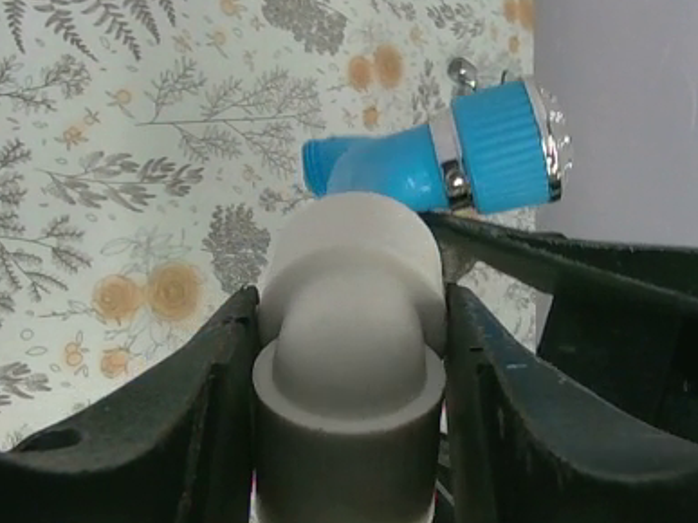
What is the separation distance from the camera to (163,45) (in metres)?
0.449

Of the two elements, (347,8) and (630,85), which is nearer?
(347,8)

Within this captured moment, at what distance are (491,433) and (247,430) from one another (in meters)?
0.044

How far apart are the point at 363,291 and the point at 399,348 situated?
1.2 centimetres

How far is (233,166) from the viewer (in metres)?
0.495

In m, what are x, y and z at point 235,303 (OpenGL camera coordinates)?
(-0.021, -0.008, -0.135)

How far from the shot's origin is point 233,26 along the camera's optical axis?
0.490 meters

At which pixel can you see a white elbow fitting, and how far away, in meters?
[347,385], 0.117 meters

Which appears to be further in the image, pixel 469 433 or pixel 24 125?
pixel 24 125

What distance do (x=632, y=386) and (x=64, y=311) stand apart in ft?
1.029

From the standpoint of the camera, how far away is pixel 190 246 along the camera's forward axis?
0.473 meters

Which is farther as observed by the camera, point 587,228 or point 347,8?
point 587,228

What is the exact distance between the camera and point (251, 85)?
1.651 feet

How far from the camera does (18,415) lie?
0.394 meters

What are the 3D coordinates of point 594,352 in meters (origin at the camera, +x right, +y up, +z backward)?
(0.082, -0.030, -0.235)

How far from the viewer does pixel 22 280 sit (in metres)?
0.392

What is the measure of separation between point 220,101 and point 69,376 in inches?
7.99

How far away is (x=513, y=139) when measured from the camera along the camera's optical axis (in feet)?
0.664
